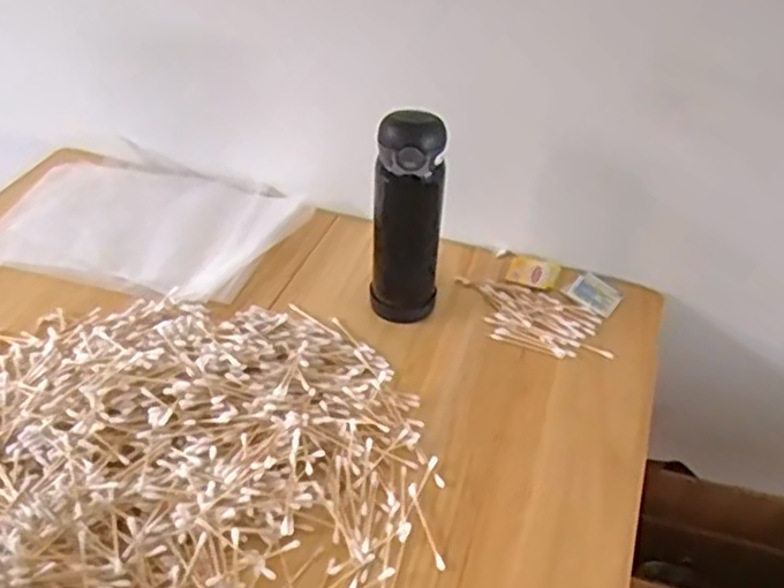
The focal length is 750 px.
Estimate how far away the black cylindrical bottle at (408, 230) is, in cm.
70.8
